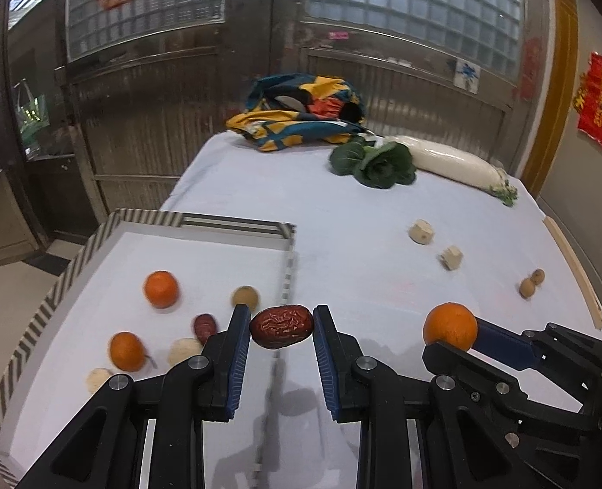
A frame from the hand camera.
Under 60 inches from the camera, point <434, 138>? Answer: yep
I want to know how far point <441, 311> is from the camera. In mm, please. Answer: Roughly 126 millimeters.
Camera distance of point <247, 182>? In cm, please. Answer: Point <247, 182> sits about 40.7 centimeters away.
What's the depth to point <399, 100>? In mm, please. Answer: 612 millimeters.
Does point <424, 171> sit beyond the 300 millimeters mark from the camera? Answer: yep
